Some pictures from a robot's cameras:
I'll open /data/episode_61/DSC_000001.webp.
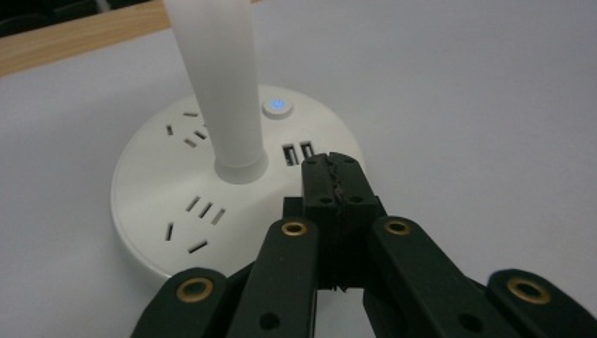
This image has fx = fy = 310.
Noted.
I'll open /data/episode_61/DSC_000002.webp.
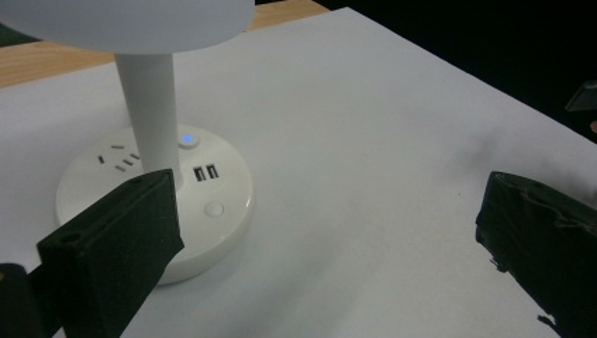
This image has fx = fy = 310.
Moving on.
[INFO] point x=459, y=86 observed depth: 46 cm
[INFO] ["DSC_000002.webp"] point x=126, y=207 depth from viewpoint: 7 cm
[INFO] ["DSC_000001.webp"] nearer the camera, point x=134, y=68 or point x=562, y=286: Point x=562, y=286
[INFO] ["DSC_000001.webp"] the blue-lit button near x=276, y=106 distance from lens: 16 cm
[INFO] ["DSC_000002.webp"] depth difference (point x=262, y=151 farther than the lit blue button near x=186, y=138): 5 cm
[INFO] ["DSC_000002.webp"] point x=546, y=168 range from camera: 37 cm
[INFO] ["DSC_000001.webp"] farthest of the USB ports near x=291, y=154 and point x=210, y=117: The USB ports near x=291, y=154
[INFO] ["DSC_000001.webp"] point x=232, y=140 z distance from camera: 12 cm
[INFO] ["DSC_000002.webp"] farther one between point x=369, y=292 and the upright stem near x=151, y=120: Point x=369, y=292
